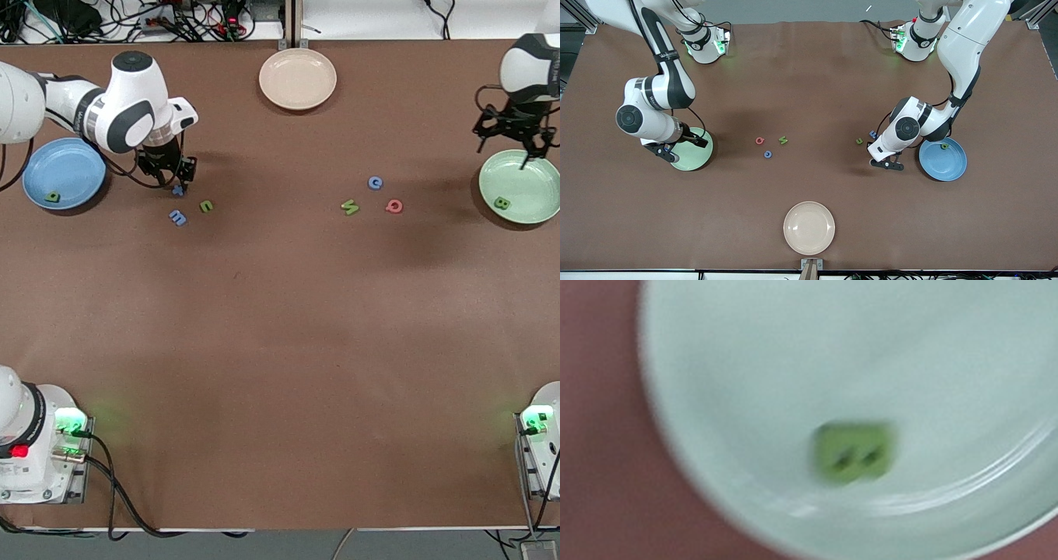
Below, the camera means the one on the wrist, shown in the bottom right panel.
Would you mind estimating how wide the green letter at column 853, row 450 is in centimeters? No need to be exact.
3
